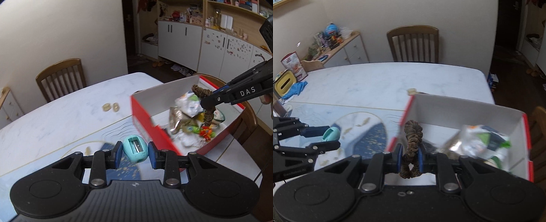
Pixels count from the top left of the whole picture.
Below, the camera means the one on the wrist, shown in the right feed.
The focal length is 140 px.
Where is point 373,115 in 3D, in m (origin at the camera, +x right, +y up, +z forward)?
(-0.120, -0.016, 0.455)

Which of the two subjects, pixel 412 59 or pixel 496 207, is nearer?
pixel 496 207

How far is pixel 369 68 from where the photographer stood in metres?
0.674

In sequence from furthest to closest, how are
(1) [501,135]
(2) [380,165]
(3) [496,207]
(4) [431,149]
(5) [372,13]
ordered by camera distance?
(5) [372,13] → (4) [431,149] → (1) [501,135] → (2) [380,165] → (3) [496,207]

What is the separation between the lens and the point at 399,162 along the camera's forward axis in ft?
0.318

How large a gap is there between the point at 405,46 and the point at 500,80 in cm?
138.1

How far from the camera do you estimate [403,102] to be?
0.475 meters

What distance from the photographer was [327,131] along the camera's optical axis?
20.3 cm

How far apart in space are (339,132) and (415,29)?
44.04 inches

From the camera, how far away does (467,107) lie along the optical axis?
0.308m

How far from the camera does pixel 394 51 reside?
1210 mm

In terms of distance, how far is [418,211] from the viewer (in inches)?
1.67

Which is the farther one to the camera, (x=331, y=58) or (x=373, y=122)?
(x=331, y=58)

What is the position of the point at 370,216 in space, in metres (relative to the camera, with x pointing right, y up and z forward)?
(-0.014, -0.038, 0.038)

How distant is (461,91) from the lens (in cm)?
47.3

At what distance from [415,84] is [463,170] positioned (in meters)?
0.474

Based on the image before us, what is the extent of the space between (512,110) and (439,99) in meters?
0.181
